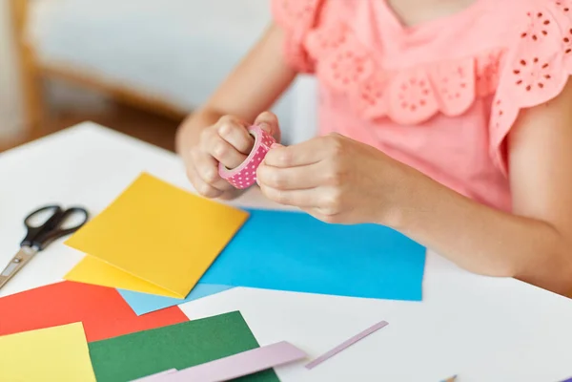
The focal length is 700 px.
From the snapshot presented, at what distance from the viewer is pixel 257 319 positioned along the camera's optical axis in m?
0.65

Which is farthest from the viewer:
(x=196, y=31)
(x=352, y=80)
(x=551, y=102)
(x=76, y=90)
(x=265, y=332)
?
(x=76, y=90)

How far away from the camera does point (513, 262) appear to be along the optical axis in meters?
0.71

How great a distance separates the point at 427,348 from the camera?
0.61m

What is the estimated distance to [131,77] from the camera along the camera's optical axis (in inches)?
82.4

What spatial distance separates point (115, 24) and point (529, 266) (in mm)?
1595

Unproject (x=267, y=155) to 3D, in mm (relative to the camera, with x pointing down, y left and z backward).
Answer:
(-32, 17, -634)

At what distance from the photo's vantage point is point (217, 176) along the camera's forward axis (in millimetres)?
761

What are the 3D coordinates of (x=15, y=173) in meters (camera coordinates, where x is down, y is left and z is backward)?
(-0.02, 0.34, -0.87)

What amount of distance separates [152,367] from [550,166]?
0.46 metres

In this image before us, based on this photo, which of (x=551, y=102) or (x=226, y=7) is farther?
(x=226, y=7)

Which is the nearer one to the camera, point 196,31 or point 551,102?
point 551,102

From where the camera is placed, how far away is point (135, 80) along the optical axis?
209 cm

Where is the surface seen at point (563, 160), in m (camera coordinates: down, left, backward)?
(-0.03, -0.29, -0.74)

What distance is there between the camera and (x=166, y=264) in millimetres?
710

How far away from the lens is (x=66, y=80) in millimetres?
2406

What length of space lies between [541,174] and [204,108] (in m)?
0.48

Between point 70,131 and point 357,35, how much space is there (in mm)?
413

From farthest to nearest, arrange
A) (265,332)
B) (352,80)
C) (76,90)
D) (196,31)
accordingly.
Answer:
(76,90), (196,31), (352,80), (265,332)

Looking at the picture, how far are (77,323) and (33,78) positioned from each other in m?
1.86

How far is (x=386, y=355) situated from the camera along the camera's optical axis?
606 millimetres

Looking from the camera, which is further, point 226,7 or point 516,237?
point 226,7

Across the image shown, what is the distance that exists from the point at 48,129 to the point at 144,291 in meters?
1.83
